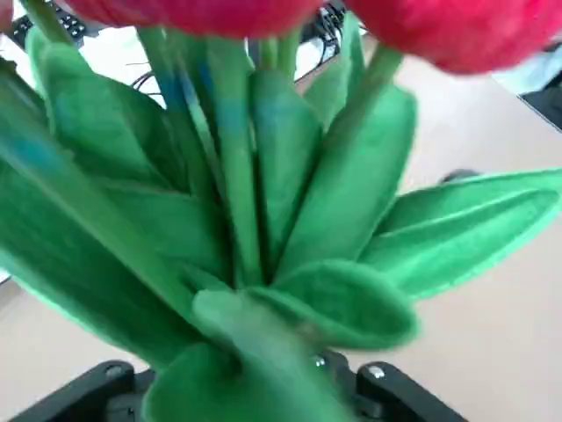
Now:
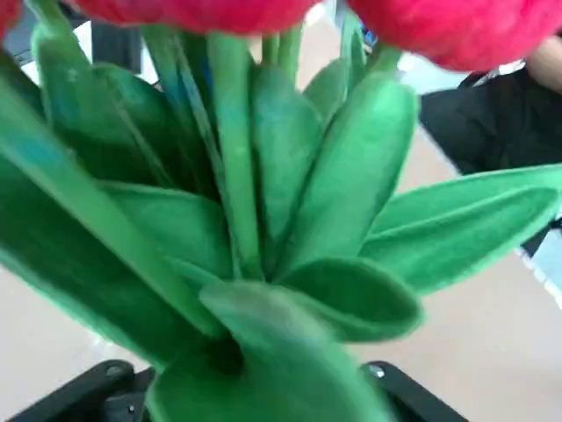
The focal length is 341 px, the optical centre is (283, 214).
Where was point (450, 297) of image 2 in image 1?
out of view
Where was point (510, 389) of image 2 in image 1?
out of view
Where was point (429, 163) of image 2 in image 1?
[547, 137]
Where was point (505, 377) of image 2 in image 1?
out of view
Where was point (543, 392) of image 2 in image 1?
out of view
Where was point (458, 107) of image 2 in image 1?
[549, 103]
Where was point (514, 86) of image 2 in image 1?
out of view
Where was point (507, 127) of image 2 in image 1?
out of view
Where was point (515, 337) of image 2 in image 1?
out of view
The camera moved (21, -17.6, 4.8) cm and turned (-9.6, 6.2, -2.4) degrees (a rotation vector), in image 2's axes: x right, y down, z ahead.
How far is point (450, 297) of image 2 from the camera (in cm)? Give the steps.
In image 1: out of view, so can't triangulate
Depth: about 70.7 cm
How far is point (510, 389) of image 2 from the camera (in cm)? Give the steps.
In image 1: out of view, so can't triangulate
Depth: about 70.0 cm
